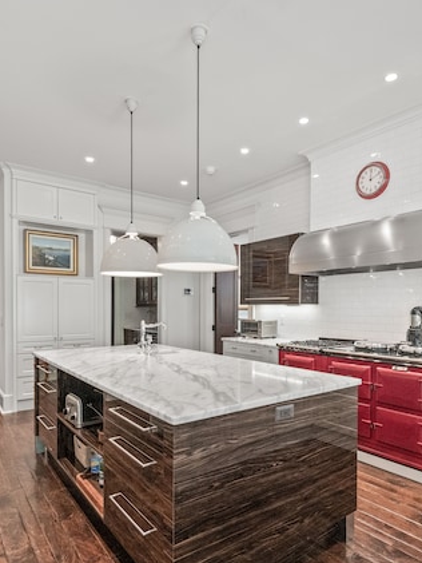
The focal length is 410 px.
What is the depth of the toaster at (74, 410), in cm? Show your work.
Opposite edges: (75, 394), (75, 426)
Real size ≈ 21.2 cm
Size in the image = 426 - 394 = 32 px
Distance from the camera = focal length × real size / size in the image = 410 × 21.2 / 32 = 271.6 cm
